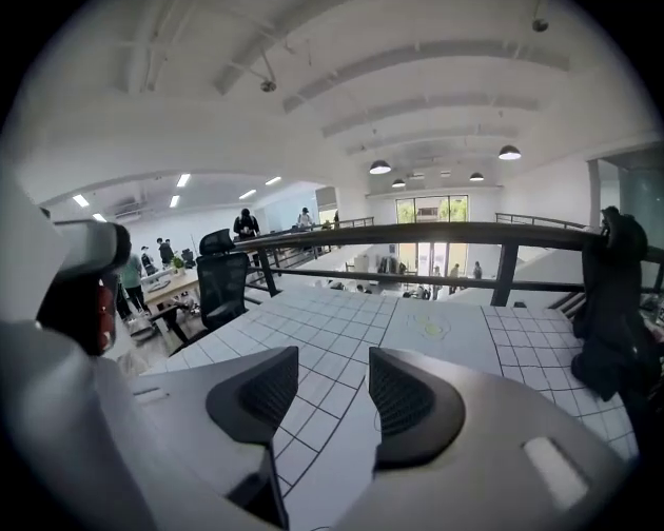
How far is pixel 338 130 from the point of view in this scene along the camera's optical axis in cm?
344.3

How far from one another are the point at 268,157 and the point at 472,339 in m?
3.676

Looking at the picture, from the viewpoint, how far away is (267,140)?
2.546 meters

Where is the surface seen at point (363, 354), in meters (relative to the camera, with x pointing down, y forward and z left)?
(0.214, 0.348, -0.074)

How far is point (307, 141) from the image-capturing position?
3.388 metres

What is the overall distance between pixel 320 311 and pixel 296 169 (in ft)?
12.268

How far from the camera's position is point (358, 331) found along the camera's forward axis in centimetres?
43.2

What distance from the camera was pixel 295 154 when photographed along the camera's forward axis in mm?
3199

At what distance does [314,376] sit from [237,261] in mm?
1072

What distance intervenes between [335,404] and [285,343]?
9.03 inches

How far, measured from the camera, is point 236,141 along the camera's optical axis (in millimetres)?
2084

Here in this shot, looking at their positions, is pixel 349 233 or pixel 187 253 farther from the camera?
pixel 187 253

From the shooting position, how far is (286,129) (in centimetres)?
281.6

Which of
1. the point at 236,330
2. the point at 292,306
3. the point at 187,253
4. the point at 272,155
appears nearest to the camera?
the point at 236,330

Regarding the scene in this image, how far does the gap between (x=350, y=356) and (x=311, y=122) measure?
4.645 metres

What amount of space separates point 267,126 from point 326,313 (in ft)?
12.228

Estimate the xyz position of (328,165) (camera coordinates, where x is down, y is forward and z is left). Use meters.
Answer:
(-2.934, 4.236, 0.113)

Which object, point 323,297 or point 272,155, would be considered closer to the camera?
point 323,297

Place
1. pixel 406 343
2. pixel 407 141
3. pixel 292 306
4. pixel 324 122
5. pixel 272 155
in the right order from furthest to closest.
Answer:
pixel 407 141 → pixel 324 122 → pixel 272 155 → pixel 292 306 → pixel 406 343

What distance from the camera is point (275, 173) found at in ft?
9.451

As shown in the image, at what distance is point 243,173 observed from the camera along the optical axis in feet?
7.747

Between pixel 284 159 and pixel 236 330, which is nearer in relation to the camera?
pixel 236 330

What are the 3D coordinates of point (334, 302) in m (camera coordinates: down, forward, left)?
(0.146, 0.608, -0.010)
